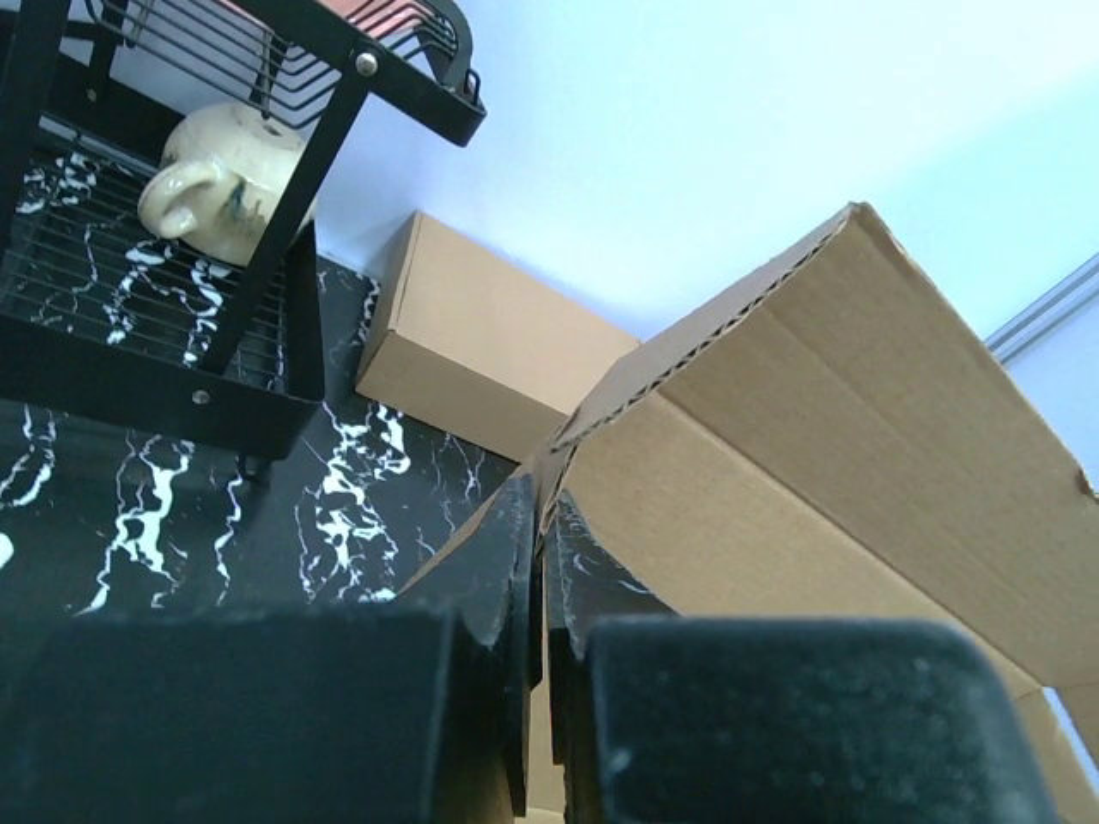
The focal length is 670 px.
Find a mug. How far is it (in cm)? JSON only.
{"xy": [220, 169], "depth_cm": 43.1}
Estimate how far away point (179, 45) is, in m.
0.456
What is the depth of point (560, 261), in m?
0.647
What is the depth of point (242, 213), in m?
0.447
